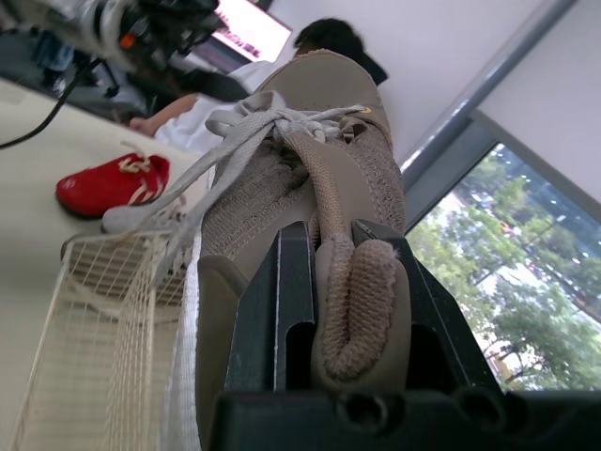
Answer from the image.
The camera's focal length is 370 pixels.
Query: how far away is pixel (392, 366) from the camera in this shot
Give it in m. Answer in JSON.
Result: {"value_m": 0.059}
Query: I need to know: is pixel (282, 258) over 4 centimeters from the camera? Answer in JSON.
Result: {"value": true}
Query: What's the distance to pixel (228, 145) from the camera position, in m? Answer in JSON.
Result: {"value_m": 0.130}
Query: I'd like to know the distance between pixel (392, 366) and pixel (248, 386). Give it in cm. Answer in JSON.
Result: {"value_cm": 2.3}
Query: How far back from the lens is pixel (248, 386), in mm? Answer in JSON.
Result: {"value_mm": 57}
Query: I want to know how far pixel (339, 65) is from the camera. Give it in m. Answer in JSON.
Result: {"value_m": 0.162}
